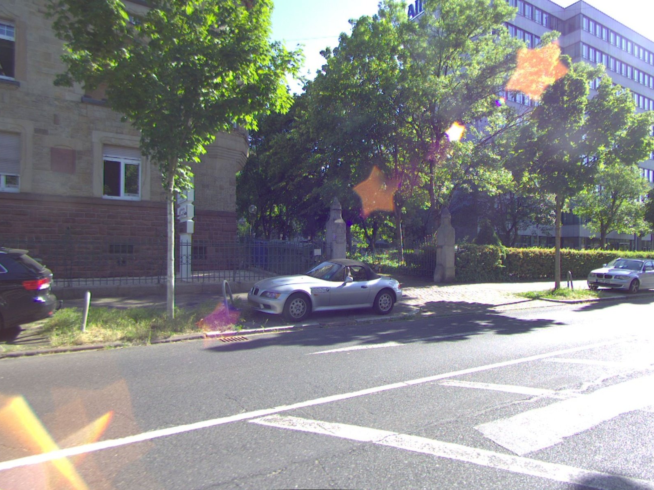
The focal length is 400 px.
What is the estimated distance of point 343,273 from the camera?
30.7 feet

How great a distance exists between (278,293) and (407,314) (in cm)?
345

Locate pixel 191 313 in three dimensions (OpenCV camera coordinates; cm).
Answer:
(-272, 133, 801)

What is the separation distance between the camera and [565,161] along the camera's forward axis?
14.7m

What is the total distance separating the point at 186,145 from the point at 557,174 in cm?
1271

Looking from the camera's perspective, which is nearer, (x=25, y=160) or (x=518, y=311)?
(x=518, y=311)

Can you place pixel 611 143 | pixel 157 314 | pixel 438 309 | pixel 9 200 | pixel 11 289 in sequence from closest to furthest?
pixel 11 289 < pixel 157 314 < pixel 438 309 < pixel 9 200 < pixel 611 143

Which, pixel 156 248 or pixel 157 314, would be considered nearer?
pixel 157 314

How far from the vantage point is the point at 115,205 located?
14608 mm

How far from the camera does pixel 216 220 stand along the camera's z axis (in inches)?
731

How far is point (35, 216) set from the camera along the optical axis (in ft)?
43.7

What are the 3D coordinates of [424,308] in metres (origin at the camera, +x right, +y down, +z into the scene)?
(2.61, 1.65, 10.83)

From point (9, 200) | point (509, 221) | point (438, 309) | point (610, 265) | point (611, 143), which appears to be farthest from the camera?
point (509, 221)

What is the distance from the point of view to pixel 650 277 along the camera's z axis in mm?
17998

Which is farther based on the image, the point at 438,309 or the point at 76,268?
the point at 76,268

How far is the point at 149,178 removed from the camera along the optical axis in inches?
601

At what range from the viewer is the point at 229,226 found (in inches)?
743

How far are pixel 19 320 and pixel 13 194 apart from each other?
801cm

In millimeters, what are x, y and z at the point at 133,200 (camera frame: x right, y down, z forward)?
(-7249, -1591, 14922)

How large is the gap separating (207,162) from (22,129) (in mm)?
6954

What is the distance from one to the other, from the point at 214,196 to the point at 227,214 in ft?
3.25

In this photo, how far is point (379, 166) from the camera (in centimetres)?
2145

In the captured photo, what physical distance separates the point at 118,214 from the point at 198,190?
165 inches
